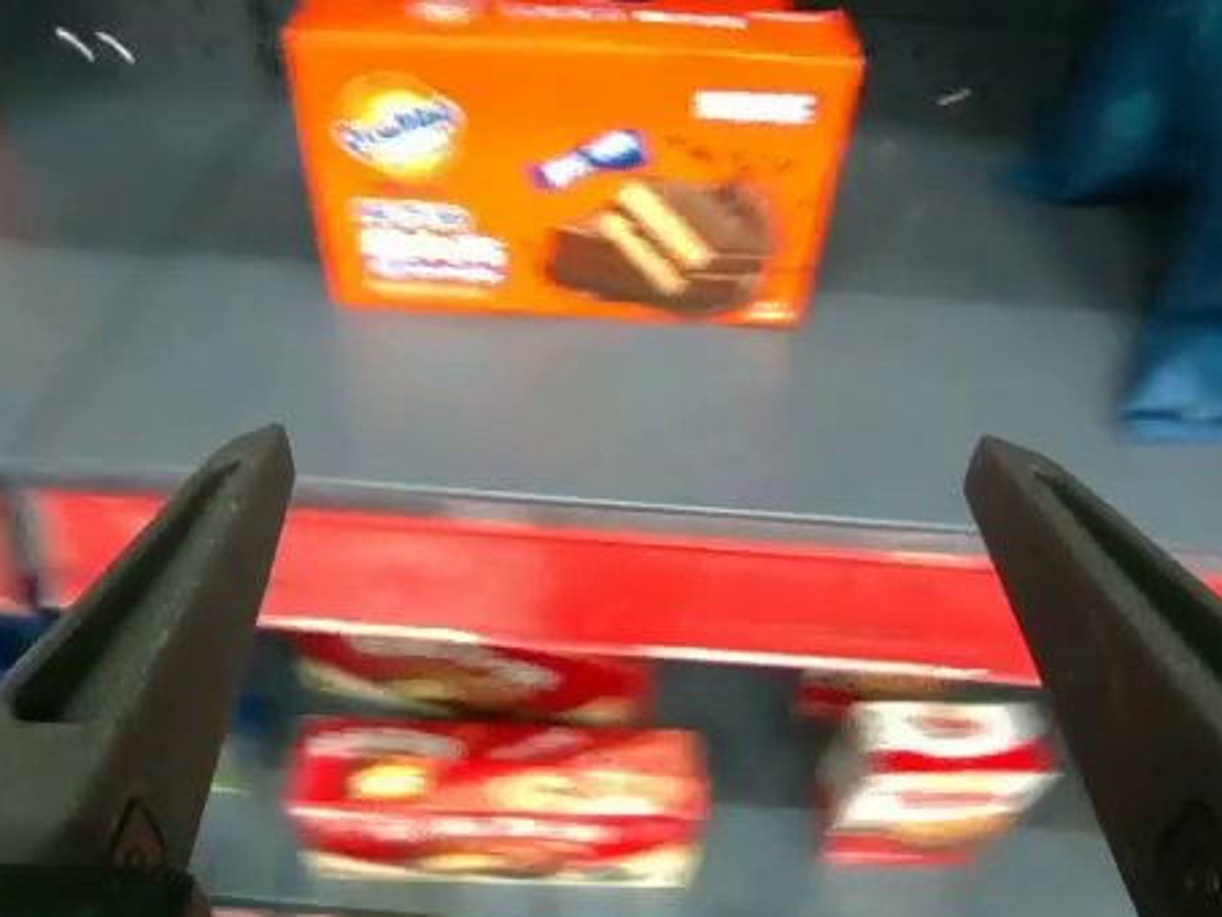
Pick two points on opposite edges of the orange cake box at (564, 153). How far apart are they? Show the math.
Physical size ≈ 18.2 cm
Edge pixels: (301, 142), (837, 166)
Apparent size = √((837 - 301)² + (166 - 142)²) = 537 px
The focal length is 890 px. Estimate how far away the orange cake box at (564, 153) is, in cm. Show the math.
Depth = focal length × physical size / apparent size = 890 × 18.2 / 537 = 30.2 cm
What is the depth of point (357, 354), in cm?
32.9
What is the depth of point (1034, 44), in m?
0.463
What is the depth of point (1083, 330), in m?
0.367
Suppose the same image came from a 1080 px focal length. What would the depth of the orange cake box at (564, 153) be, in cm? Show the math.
Depth = focal length × physical size / apparent size = 1080 × 18.2 / 537 = 36.6 cm
